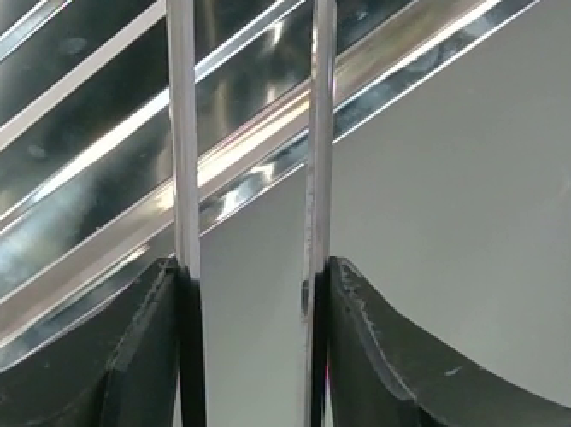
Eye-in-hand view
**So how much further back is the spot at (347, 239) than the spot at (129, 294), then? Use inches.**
roughly 4.9 in

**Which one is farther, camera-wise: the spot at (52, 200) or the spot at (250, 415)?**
the spot at (250, 415)

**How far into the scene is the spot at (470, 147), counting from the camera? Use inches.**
roughly 9.0 in

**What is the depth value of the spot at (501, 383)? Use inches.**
roughly 3.3 in

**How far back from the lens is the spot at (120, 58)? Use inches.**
roughly 8.2 in

